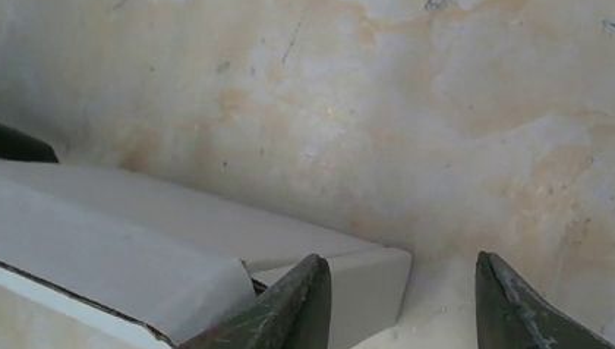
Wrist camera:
Looking at point x=440, y=304 and point x=10, y=310, the one further back is point x=10, y=310.
From the lens, point x=363, y=141 is about 21.8 centimeters away.
Measured from the camera, point x=359, y=207 is 21.7 centimeters away.
Relative to the camera, point x=568, y=93 sits at a depth of 18.3 centimeters.
Looking through the camera, point x=158, y=50 is about 26.6 centimeters away.
The camera sees point x=60, y=88 at a depth of 29.2 centimeters.
Between point x=359, y=207 and point x=158, y=50, the distance is 10.8 centimeters.
